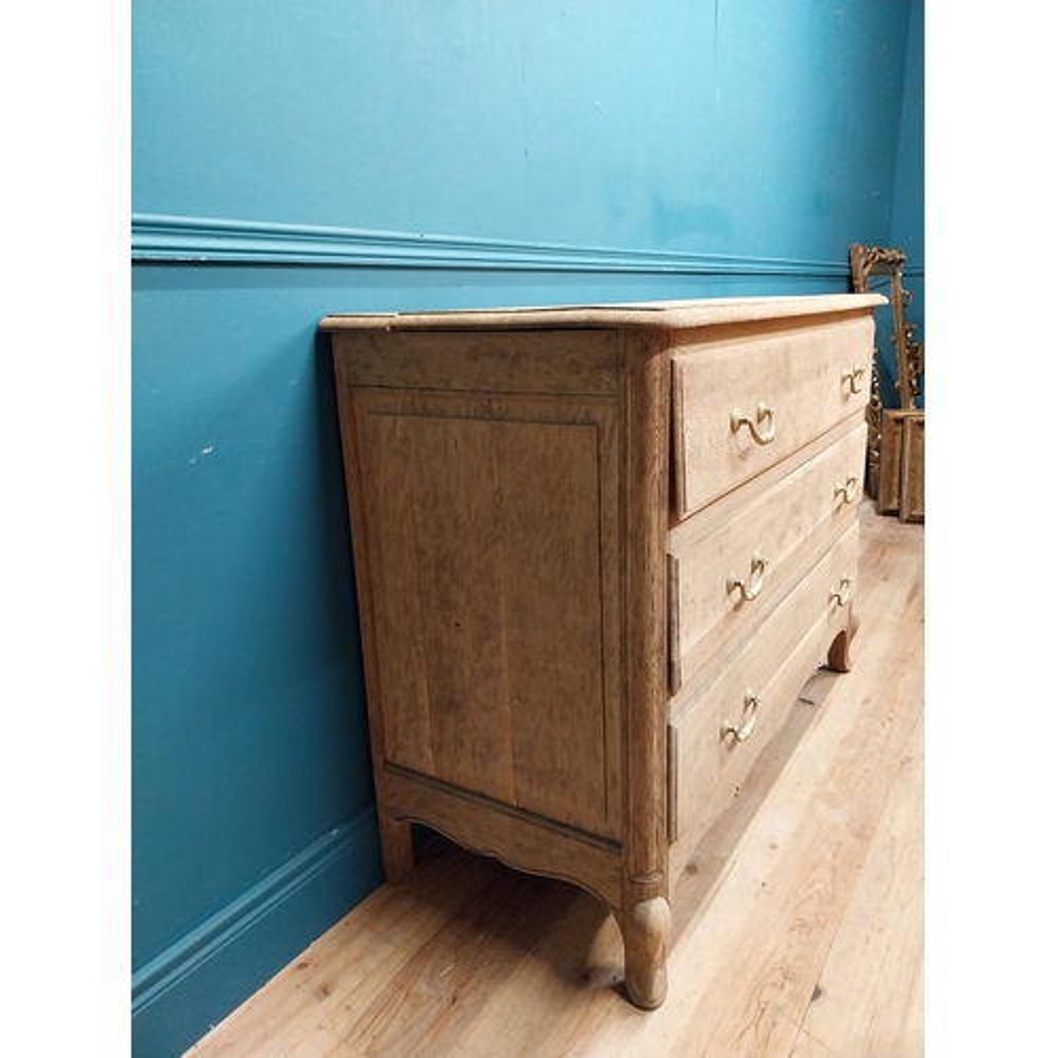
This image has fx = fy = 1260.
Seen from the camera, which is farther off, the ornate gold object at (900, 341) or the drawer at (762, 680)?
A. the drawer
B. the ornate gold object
B.
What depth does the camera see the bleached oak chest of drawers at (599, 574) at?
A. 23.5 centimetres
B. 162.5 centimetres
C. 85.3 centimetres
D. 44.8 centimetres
B.
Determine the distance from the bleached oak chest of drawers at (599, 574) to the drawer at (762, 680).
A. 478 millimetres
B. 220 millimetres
A.
